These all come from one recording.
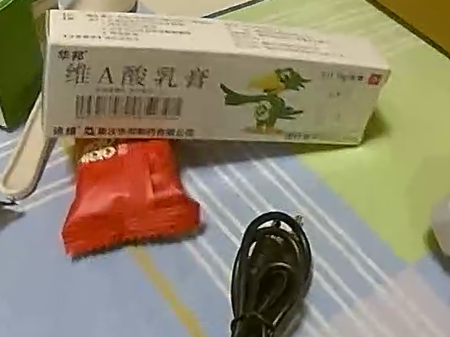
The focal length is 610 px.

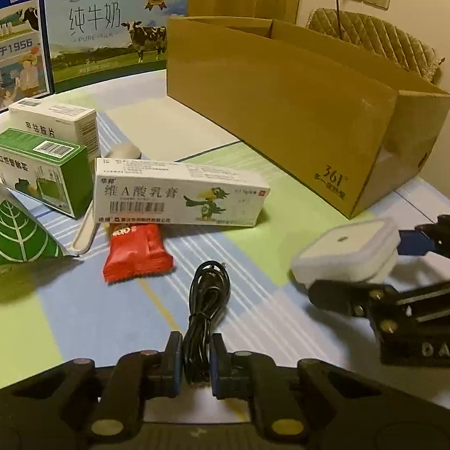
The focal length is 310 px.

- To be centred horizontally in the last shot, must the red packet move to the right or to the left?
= right
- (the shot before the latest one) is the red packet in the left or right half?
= left
